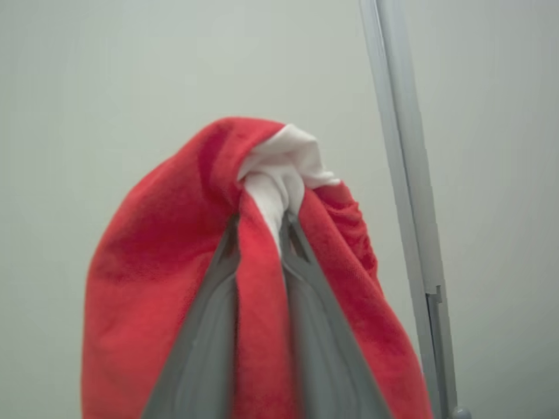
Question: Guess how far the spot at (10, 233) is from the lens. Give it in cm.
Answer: 42.4

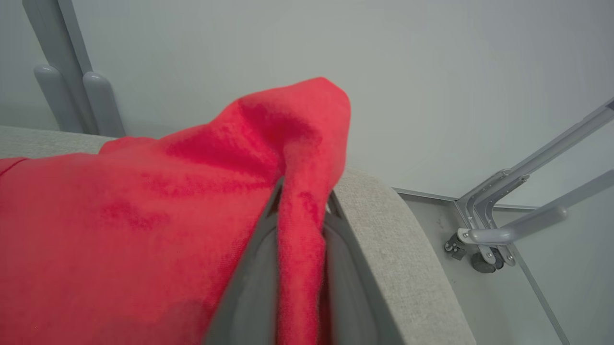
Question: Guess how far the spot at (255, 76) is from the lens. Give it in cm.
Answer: 39.3

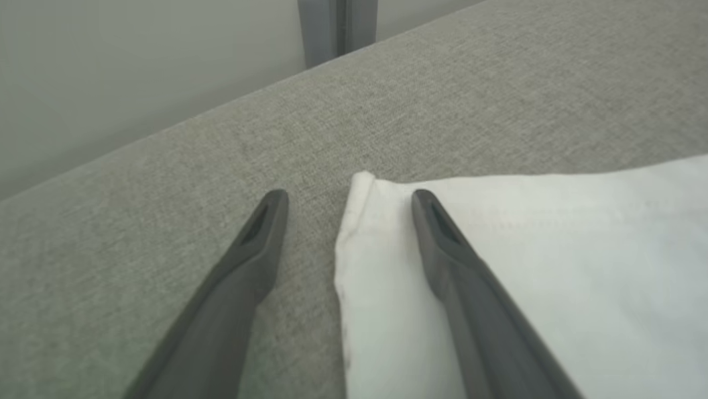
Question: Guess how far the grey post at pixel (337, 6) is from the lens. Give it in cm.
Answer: 37.6

